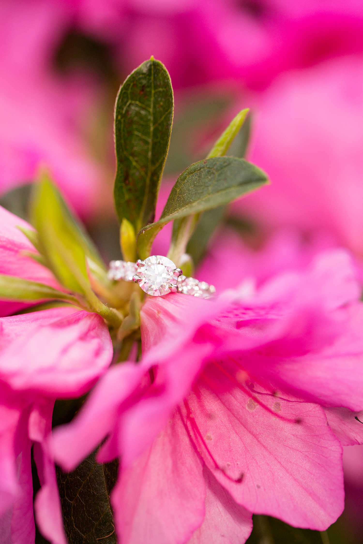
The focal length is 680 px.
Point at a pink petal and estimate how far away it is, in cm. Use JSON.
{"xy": [268, 451], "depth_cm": 10.4}
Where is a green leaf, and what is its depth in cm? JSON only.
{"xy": [142, 141], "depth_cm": 11.4}
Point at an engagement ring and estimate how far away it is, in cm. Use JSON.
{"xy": [159, 277], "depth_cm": 11.1}
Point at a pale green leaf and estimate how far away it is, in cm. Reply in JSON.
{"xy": [204, 192], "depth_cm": 10.3}
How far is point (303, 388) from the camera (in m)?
0.104
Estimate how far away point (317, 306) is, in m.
0.091
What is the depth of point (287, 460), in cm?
10.4
